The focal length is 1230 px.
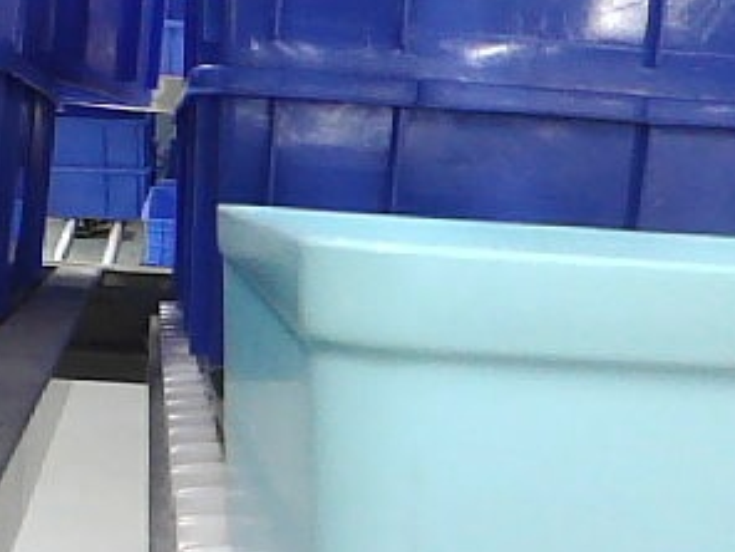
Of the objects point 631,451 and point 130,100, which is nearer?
point 631,451

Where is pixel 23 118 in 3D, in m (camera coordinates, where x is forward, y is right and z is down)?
(0.761, -0.215, -0.099)

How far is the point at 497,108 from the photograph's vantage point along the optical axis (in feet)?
2.05

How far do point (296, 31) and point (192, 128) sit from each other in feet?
0.24

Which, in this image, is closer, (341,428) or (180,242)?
(341,428)

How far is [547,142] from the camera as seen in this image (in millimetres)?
639

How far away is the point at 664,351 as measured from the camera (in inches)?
9.43

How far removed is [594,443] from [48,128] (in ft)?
2.38

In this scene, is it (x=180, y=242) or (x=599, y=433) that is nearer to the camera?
(x=599, y=433)

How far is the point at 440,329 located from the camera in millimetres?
228

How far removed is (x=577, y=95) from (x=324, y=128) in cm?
12.7

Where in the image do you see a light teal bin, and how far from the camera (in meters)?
[656, 538], 0.253 meters

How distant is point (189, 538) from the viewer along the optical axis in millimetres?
402

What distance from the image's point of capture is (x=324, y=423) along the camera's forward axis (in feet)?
0.79

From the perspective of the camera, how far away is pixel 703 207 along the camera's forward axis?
2.174 feet

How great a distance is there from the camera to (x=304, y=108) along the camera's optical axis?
0.63 m

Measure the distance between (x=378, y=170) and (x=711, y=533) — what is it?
0.40m

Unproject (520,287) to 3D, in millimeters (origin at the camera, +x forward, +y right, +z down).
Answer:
(228, 28, 2)
